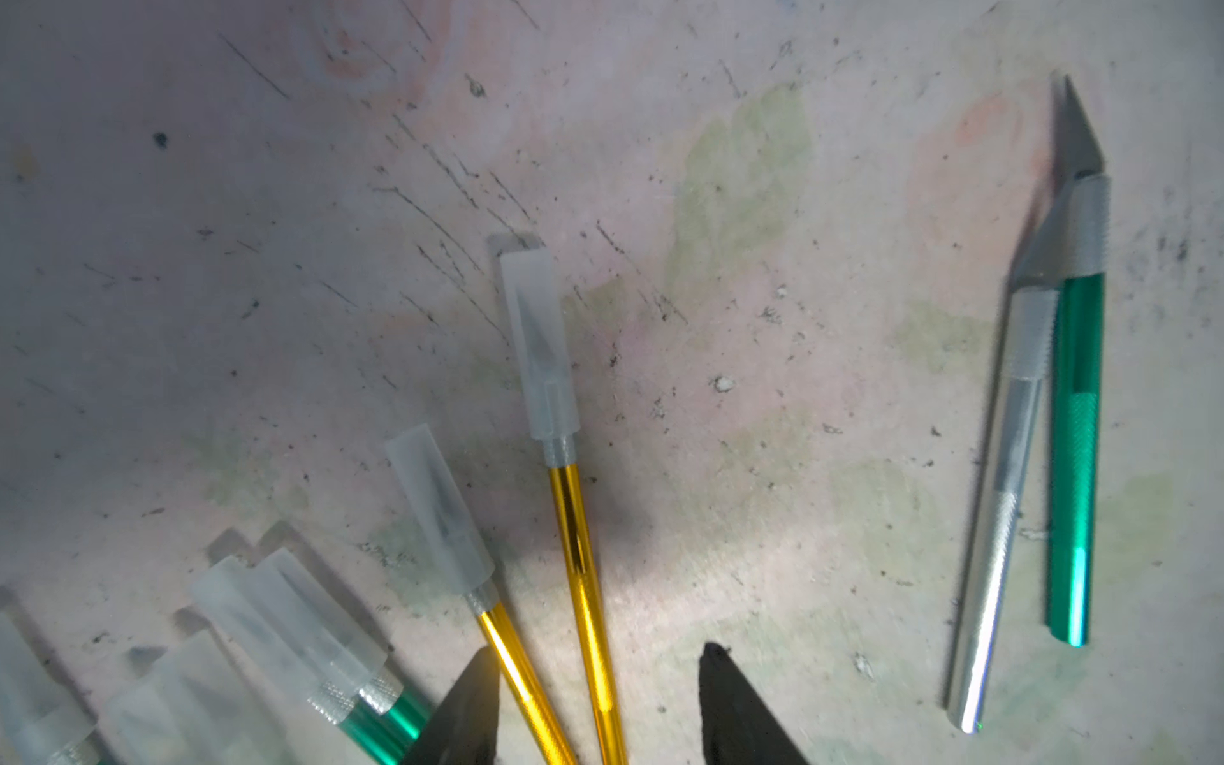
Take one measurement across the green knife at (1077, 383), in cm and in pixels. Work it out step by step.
True size ≈ 12.5 cm
Edge pixels: (1071, 644), (1084, 115)
Apparent size = sqrt((1084 - 1071)^2 + (644 - 115)^2) = 529 px
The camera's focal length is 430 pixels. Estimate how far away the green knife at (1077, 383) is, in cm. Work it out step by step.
Depth = focal length * true size / apparent size = 430 * 12.5 / 529 = 10.2 cm
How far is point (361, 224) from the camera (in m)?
0.099
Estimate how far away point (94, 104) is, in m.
0.094
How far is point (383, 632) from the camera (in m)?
0.118
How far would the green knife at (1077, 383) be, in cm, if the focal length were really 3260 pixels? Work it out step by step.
Depth = focal length * true size / apparent size = 3260 * 12.5 / 529 = 77.0 cm
